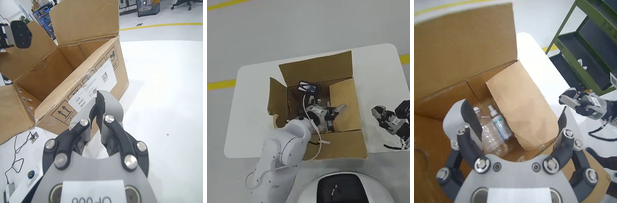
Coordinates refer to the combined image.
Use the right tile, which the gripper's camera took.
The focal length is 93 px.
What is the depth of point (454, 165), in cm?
7.3
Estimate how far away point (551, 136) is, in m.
0.228
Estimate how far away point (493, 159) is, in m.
0.065
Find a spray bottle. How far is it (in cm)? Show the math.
Pixel: (499, 125)
Edges: (489, 105), (508, 138)
Apparent size = √((508 - 489)² + (138 - 105)²) = 38 px
Physical size ≈ 13.7 cm
Distance from the camera = focal length · physical size / apparent size = 93 · 13.7 / 38 = 33.5 cm
